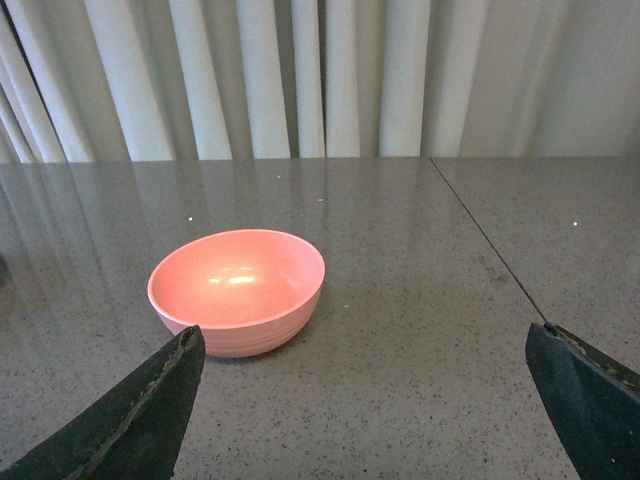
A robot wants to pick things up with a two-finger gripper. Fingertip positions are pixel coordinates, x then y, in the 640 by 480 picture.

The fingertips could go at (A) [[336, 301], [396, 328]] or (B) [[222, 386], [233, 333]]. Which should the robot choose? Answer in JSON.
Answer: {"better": "B", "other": "finger_hits_object"}

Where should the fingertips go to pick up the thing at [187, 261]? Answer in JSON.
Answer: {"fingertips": [[126, 313], [201, 312]]}

